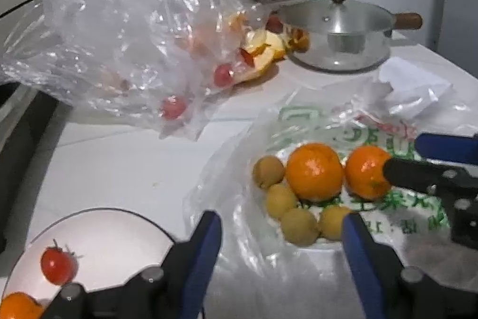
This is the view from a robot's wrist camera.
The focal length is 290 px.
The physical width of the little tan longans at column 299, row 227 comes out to 25 millimetres.
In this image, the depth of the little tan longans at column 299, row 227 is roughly 186 millimetres.
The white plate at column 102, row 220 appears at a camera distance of 186 millimetres.
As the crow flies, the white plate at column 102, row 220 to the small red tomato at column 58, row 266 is 54 millimetres.
